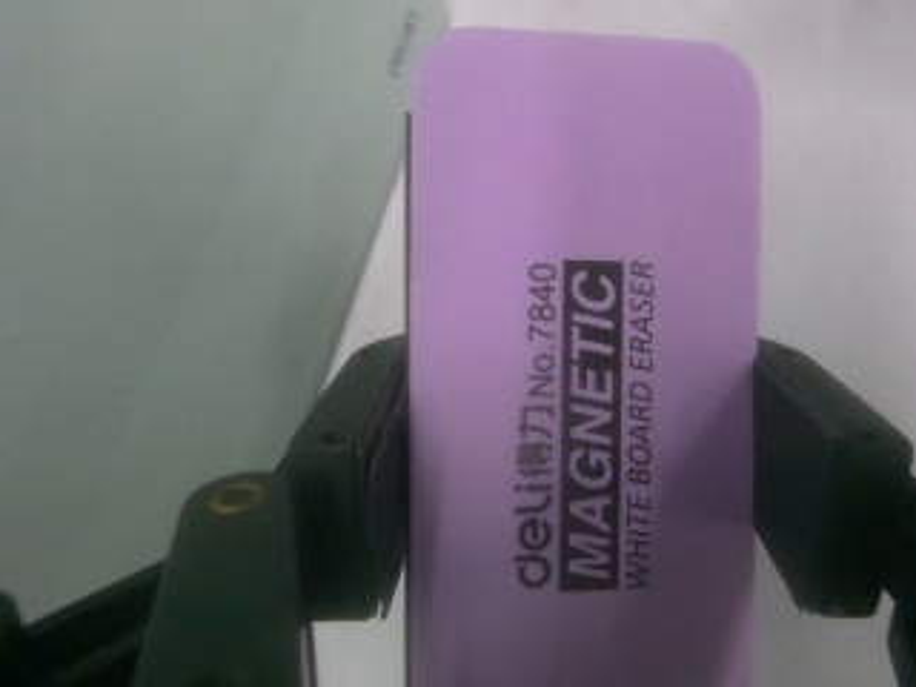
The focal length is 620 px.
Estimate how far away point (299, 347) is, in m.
0.15
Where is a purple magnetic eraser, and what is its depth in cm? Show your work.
Position in the image: (585, 135)
Edges: (410, 357), (751, 357)
Apparent span = 751 − 410 = 341 px
Physical span ≈ 4.6 cm
Depth = focal length × physical span / apparent span = 620 × 4.6 / 341 = 8.4 cm
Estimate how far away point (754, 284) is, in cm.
8.5
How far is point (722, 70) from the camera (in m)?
0.08
